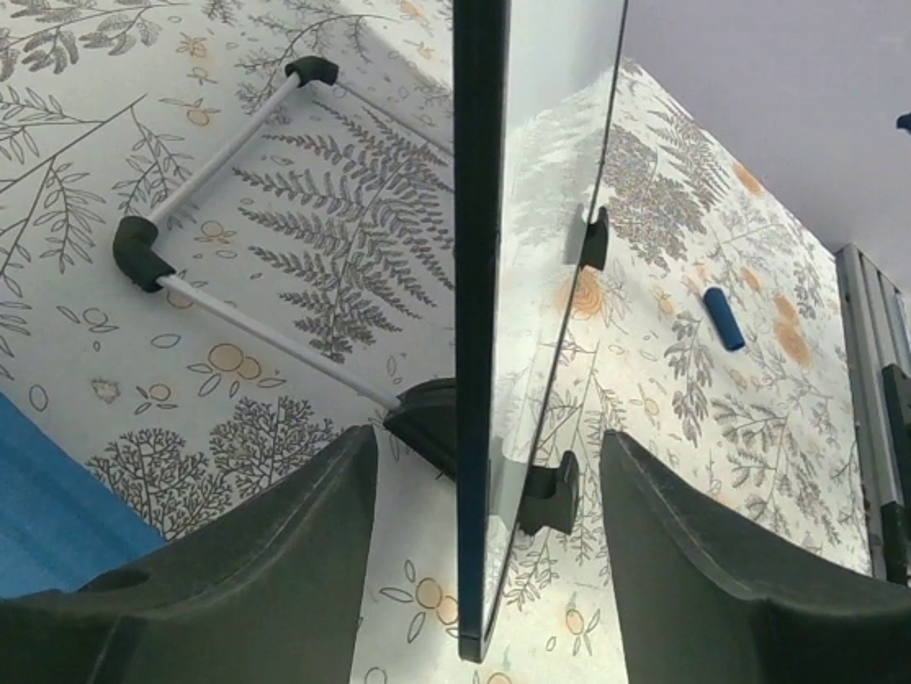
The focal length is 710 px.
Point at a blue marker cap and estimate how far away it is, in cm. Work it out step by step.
Position in the image: (717, 306)
Edge pixels: (710, 288), (736, 350)
Span in pixels = √((736 - 710)² + (350 - 288)²) = 67 px
Actual span ≈ 4.5 cm
Depth = focal length × actual span / span in pixels = 710 × 4.5 / 67 = 47.7 cm
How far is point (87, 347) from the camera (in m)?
0.197
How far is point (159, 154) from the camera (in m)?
0.250
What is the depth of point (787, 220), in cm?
67.7
